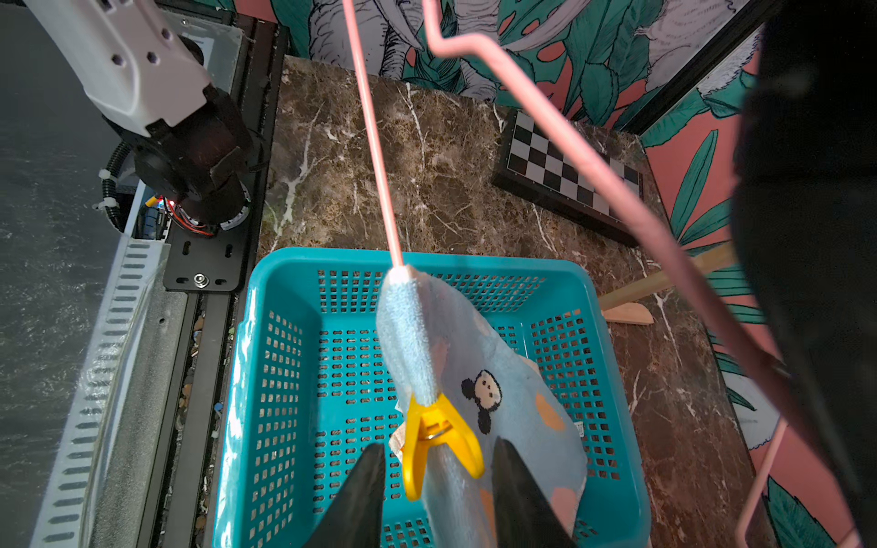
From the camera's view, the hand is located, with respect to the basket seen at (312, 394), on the right.
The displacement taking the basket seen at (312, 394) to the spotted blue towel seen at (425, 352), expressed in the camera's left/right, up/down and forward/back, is 12.4 cm right, 8.3 cm up and 19.6 cm back.
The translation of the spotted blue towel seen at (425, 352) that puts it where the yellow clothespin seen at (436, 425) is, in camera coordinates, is 0.5 cm right, 2.5 cm down and 0.7 cm back.
